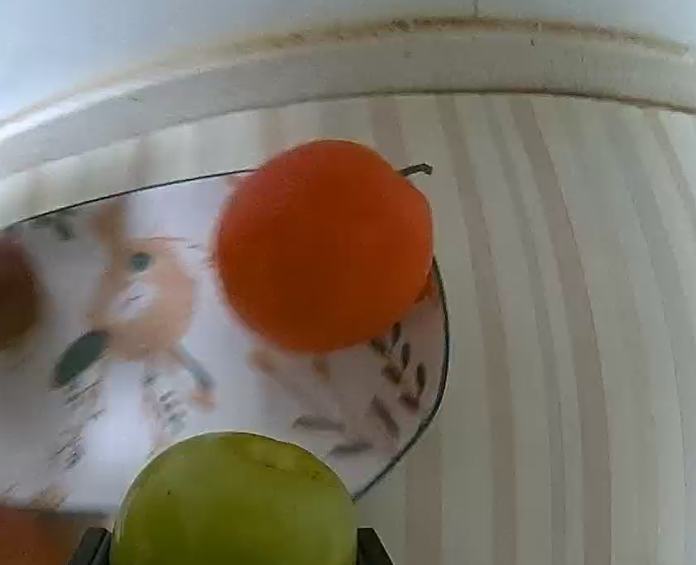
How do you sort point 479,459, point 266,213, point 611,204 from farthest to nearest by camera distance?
point 611,204 > point 479,459 > point 266,213

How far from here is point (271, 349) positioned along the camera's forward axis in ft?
0.729

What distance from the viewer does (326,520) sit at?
8.7 cm

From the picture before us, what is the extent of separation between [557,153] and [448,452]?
175mm

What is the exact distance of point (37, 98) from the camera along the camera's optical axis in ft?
0.843

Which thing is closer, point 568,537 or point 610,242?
point 568,537

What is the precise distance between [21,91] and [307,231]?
0.706ft

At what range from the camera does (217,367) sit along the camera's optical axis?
22.1cm

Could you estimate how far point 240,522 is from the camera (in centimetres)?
7.9

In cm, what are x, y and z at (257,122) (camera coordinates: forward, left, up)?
(28.7, 4.8, 9.5)

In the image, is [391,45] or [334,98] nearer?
[391,45]

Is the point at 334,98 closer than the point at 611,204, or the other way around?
the point at 611,204

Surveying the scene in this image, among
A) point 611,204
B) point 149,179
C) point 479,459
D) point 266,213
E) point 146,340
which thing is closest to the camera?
point 266,213

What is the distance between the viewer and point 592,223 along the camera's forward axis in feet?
0.815

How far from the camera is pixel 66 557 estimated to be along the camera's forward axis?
17.1 cm

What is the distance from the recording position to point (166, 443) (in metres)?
0.208

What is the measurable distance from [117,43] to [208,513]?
25.5 centimetres

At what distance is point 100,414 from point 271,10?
0.223 metres

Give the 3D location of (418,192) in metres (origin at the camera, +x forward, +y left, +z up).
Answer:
(0.184, -0.026, 0.033)

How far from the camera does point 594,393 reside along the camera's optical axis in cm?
21.4

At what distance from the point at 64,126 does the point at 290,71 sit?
13.8cm

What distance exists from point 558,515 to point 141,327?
0.212m

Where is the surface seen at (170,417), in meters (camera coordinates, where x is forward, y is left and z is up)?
(0.213, 0.079, -0.060)
